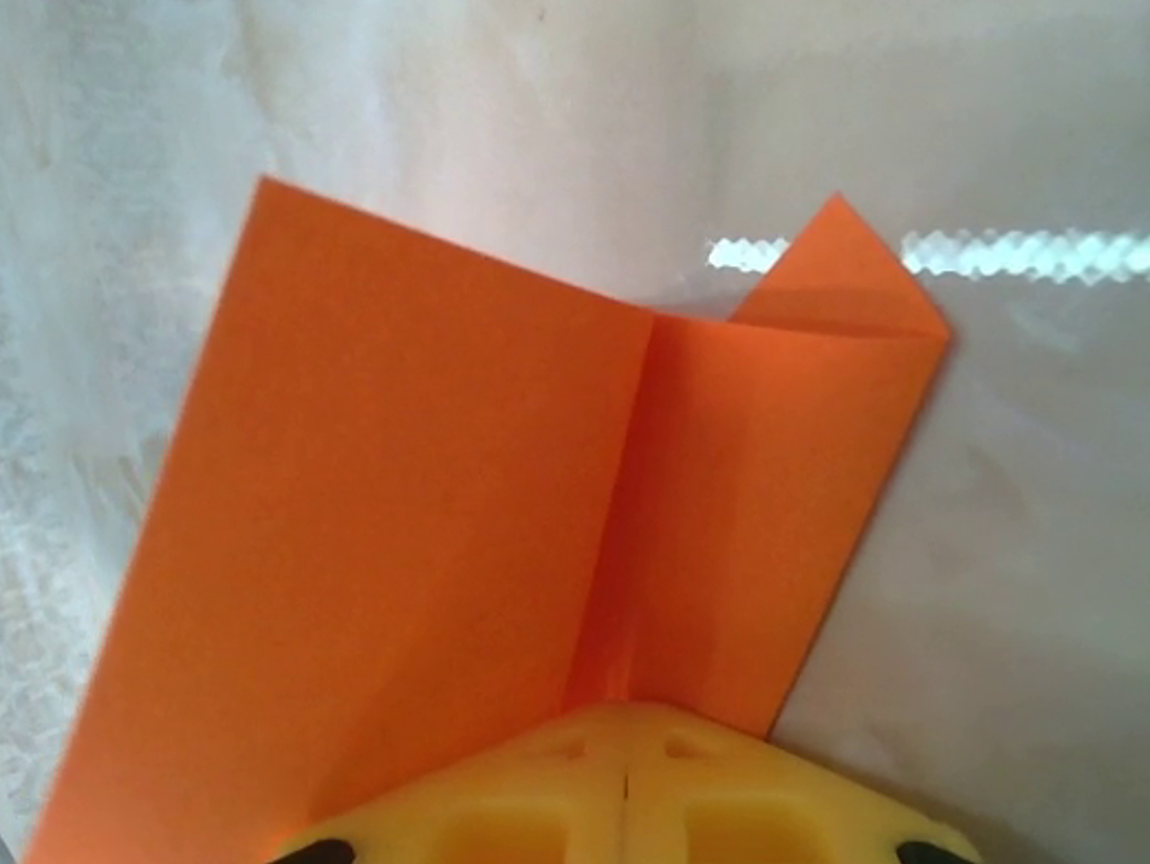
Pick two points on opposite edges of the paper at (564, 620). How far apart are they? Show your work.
Physical span ≈ 5.4 cm
Edge pixels: (162, 477), (782, 698)
Span in pixels = √((782 - 162)² + (698 - 477)²) = 658 px
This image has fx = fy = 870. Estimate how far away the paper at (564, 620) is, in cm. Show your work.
Depth = focal length × physical span / span in pixels = 870 × 5.4 / 658 = 7.1 cm
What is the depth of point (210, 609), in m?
0.062
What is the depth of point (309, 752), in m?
0.069
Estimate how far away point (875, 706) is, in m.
0.072
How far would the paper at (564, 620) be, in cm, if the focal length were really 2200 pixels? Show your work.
Depth = focal length × physical span / span in pixels = 2200 × 5.4 / 658 = 18.1 cm
